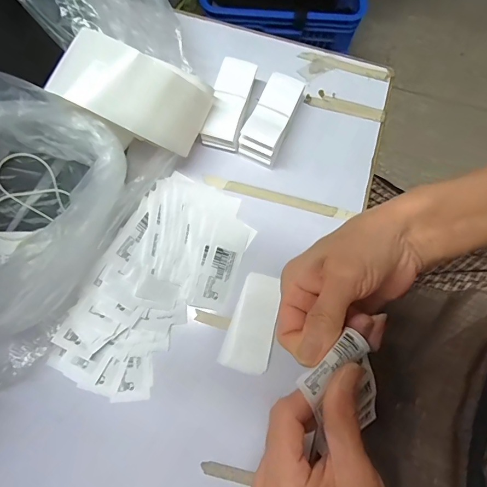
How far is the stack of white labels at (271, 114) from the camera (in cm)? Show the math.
Edge pixels: (287, 75), (252, 159)
True span ≈ 8.1 cm
Span in the image = √((287 − 252)² + (159 − 75)²) = 91 px
Focal length ≈ 380 px
Depth = focal length × true span / span in the image = 380 × 8.1 / 91 = 33.8 cm
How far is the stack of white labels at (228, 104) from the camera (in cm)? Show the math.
Edge pixels: (239, 59), (216, 148)
True span ≈ 8.2 cm
Span in the image = √((239 − 216)² + (148 − 59)²) = 92 px
Depth = focal length × true span / span in the image = 380 × 8.2 / 92 = 33.9 cm
